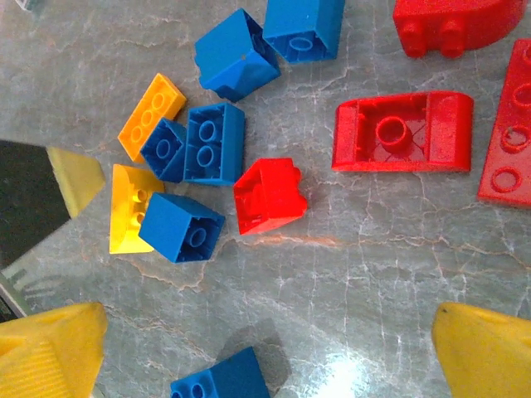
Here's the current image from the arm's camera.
the blue lego at x=236, y=62 camera range: 183 mm
offset from gripper axis to the blue lego at x=236, y=62: Left by 19 mm, up by 61 mm
Up/down to aim the gripper at the studded blue plastic brick at x=301, y=28 (camera frame): Up
the studded blue plastic brick at x=301, y=28 lateral offset from the jaws: Right by 16 mm
